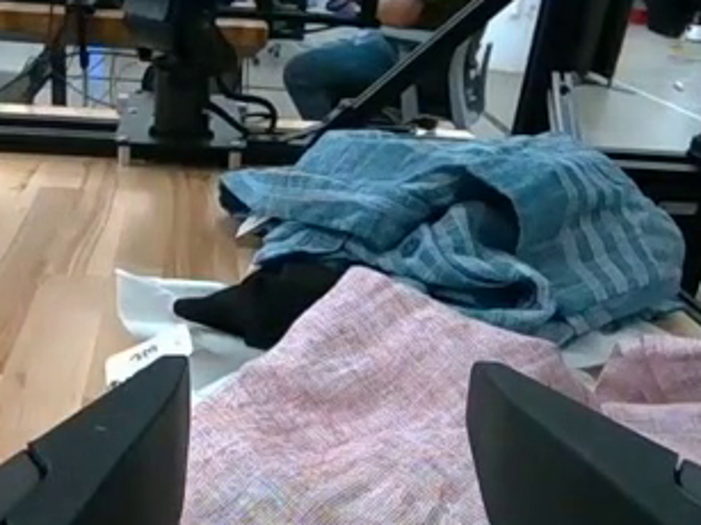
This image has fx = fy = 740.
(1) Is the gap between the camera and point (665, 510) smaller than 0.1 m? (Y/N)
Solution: Y
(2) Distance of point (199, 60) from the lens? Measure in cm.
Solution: 66.0 cm
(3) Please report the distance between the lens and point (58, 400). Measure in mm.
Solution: 323 mm
